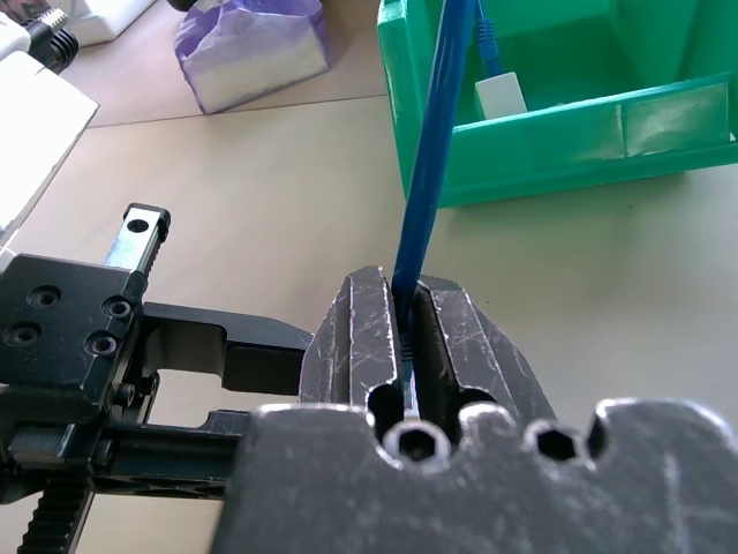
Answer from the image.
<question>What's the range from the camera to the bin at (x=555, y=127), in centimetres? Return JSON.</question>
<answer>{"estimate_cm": 15.6}</answer>
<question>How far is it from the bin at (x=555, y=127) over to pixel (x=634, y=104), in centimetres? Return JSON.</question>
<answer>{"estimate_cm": 2.5}</answer>
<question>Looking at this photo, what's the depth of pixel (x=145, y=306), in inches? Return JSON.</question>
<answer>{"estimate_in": 4.8}</answer>
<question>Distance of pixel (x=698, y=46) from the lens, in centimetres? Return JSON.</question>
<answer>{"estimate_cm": 16.3}</answer>
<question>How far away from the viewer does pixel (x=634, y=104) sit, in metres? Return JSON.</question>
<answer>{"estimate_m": 0.148}</answer>
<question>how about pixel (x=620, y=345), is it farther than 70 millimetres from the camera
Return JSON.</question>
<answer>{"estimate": true}</answer>
